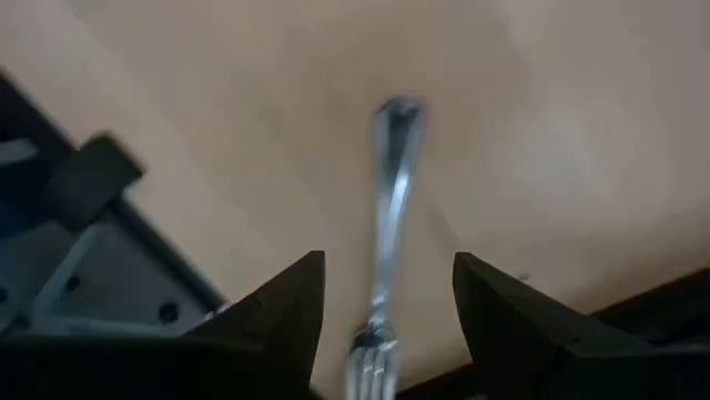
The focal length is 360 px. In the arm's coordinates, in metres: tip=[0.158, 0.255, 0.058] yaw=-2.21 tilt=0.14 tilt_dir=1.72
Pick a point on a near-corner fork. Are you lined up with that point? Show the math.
Near-corner fork: at (383, 235)
Spot straight below the gripper: (391, 185)
Gap right in the image ≈ -0.002 m
Gap up in the image ≈ -0.026 m
Image right, in the arm's axes = (cos(yaw), sin(yaw)) = (cos(-2.21), sin(-2.21)) = (-0.597, -0.803)
Image up, in the arm's axes = (-sin(yaw), cos(yaw)) = (0.803, -0.597)
Move = gap right × image right + gap up × image up = -0.002 × (-0.597, -0.803) + (-0.026) × (0.803, -0.597) = (-0.020, 0.017) m
New position = tip + move = (0.158, 0.255) + (-0.020, 0.017) = (0.138, 0.272) m
Distance to move = √((-0.020)² + 0.017²) = 0.026 m
Lined up (within 0.02 m)? 0.026 ≥ 0.02, so no
